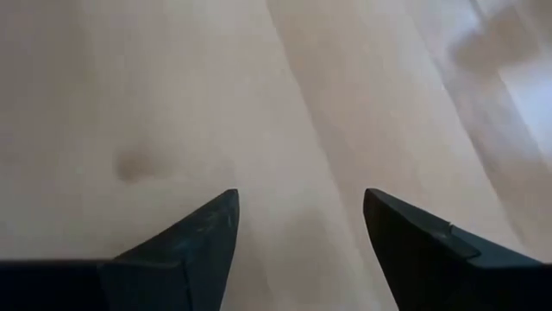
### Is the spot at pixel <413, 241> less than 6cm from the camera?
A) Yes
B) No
B)

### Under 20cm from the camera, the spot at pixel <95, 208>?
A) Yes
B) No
A)

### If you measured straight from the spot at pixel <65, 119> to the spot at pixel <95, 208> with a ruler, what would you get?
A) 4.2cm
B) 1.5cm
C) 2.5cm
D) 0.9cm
A)

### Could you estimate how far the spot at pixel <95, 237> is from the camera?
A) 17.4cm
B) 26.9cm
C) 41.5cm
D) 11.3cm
D)

